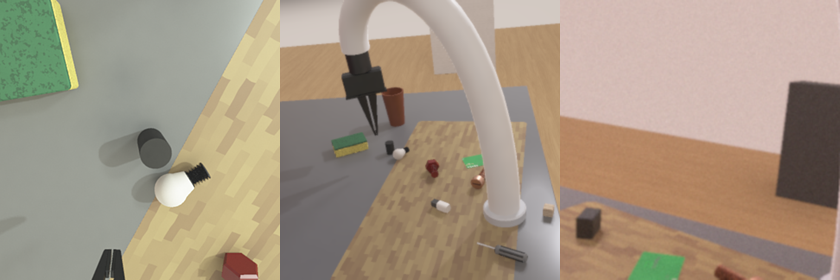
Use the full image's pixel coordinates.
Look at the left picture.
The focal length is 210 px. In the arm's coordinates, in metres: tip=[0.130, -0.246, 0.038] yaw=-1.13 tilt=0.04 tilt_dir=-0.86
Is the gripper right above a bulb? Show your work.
Bulb: at (178, 185)
Going straight down, the gripper lands at: (117, 182)
Error right in the picture: about 0.053 m
Error up in the picture: about 0.009 m
Picture right, in the arm's axes = (cos(yaw), sin(yaw)) = (cos(-1.13), sin(-1.13)) = (0.427, -0.904)
Picture up, in the arm's axes = (-sin(yaw), cos(yaw)) = (0.904, 0.427)
Move = error right * picture right + error up * picture up = 0.053 * (0.427, -0.904) + 0.009 * (0.904, 0.427) = (0.031, -0.044) m
Target = tip + move = (0.130, -0.246) + (0.031, -0.044) = (0.161, -0.290) m
Distance to move = sqrt(0.031^2 + (-0.044)^2) = 0.054 m
Lined up (within 0.02 m)? 0.054 >= 0.02, so no
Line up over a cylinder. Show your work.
Cylinder: at (153, 148)
Going straight down, the gripper lands at: (117, 182)
Error right in the picture: about 0.028 m
Error up in the picture: about 0.045 m
Picture right, in the arm's axes = (cos(yaw), sin(yaw)) = (cos(-1.13), sin(-1.13)) = (0.427, -0.904)
Picture up, in the arm's axes = (-sin(yaw), cos(yaw)) = (0.904, 0.427)
Move = error right * picture right + error up * picture up = 0.028 * (0.427, -0.904) + 0.045 * (0.904, 0.427) = (0.053, -0.006) m
Target = tip + move = (0.130, -0.246) + (0.053, -0.006) = (0.183, -0.252) m
Distance to move = sqrt(0.053^2 + (-0.006)^2) = 0.053 m
Lined up to begin with (within 0.02 m)? 0.053 >= 0.02, so no
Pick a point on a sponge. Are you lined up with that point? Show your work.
Sponge: at (3, 49)
Going straight down, the gripper lands at: (117, 182)
Error right in the picture: about -0.073 m
Error up in the picture: about 0.111 m
Picture right, in the arm's axes = (cos(yaw), sin(yaw)) = (cos(-1.13), sin(-1.13)) = (0.427, -0.904)
Picture up, in the arm's axes = (-sin(yaw), cos(yaw)) = (0.904, 0.427)
Move = error right * picture right + error up * picture up = -0.073 * (0.427, -0.904) + 0.111 * (0.904, 0.427) = (0.069, 0.113) m
Target = tip + move = (0.130, -0.246) + (0.069, 0.113) = (0.199, -0.133) m
Distance to move = sqrt(0.069^2 + 0.113^2) = 0.132 m
Lined up (within 0.02 m)? 0.132 >= 0.02, so no
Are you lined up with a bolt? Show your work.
Bolt: at (239, 270)
Going straight down, the gripper lands at: (117, 182)
Error right in the picture: about 0.120 m
Error up in the picture: about -0.084 m
Picture right, in the arm's axes = (cos(yaw), sin(yaw)) = (cos(-1.13), sin(-1.13)) = (0.427, -0.904)
Picture up, in the arm's axes = (-sin(yaw), cos(yaw)) = (0.904, 0.427)
Move = error right * picture right + error up * picture up = 0.120 * (0.427, -0.904) + (-0.084) * (0.904, 0.427) = (-0.025, -0.144) m
Target = tip + move = (0.130, -0.246) + (-0.025, -0.144) = (0.105, -0.390) m
Distance to move = sqrt((-0.025)^2 + (-0.144)^2) = 0.146 m
Lined up (within 0.02 m)? 0.146 >= 0.02, so no
